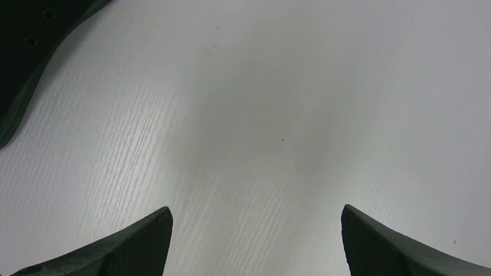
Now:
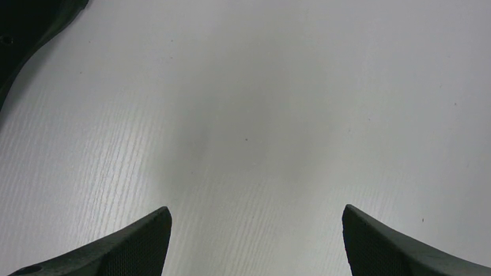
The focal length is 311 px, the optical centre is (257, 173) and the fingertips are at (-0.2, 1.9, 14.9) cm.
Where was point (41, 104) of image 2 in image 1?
[77, 82]
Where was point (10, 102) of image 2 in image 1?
[47, 78]
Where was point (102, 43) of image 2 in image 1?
[144, 24]
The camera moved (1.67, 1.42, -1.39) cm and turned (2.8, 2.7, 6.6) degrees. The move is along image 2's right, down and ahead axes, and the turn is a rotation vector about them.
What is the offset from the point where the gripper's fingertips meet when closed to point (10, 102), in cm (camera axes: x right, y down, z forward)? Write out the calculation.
Match in image 1: (47, 78)
Lens distortion: small
Without the rotation = (47, 78) rotated by (-2.8, -2.7, -6.6) degrees = (19, 117)
Parallax in y = 117 − 102 = 15 px
Pixels from centre = 117 − 173 = -56 px
Depth = (focal length × move down − pixels from centre × move ahead) ÷ parallax = (311 × 1.42 − (-56) × (-1.39)) ÷ 15 = (441.62 − 77.84) ÷ 15 = 363.78 ÷ 15 = 24.3 cm
Right of the camera ≈ -19.6 cm
Down from the camera ≈ -5.7 cm
Offset = (right, down, depth) − fingertips = (-19.6, -5.7, 24.3) − (-0.2, 1.9, 14.9) = (-19.4, -7.6, 9.4) cm
Would closing now pinch that exact spot? no
